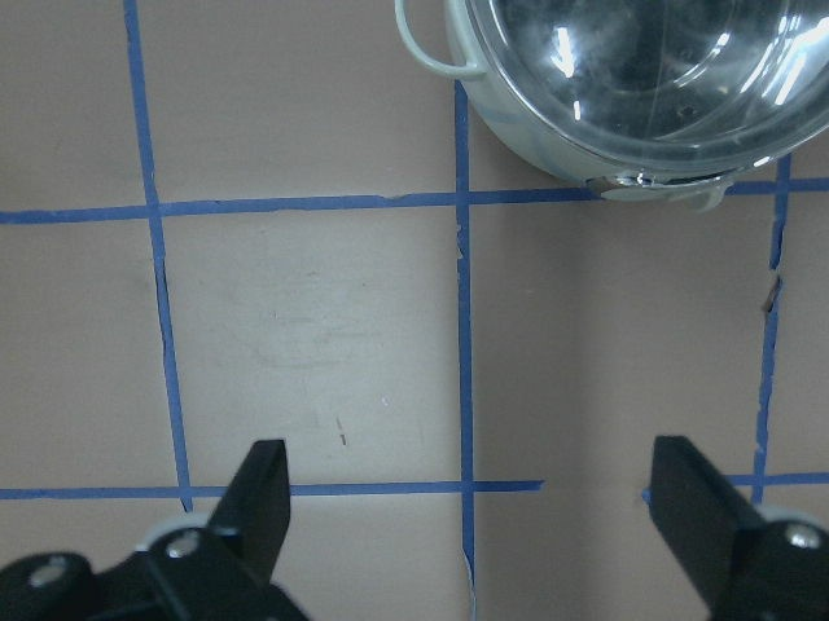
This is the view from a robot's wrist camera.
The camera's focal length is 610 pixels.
What is the Euclidean distance from the gripper fingertips to the lid?
=> 0.329m
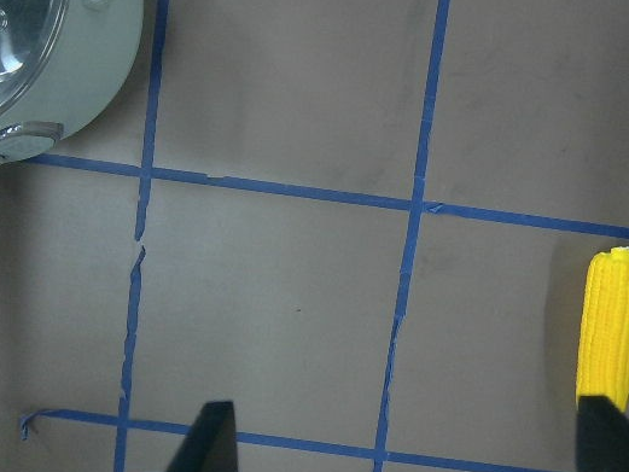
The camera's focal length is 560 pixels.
What is the Euclidean distance from the gripper fingertips to the corn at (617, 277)?
=> 0.363m
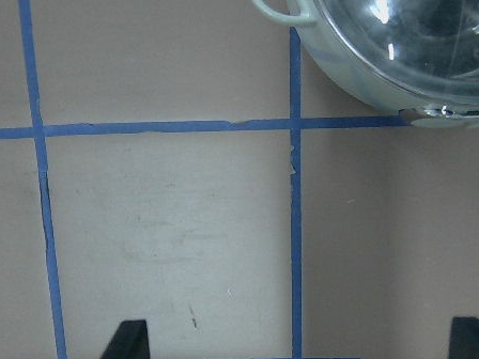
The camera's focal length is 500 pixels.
What is the Euclidean distance from the gripper fingertips to the lid?
=> 0.326m
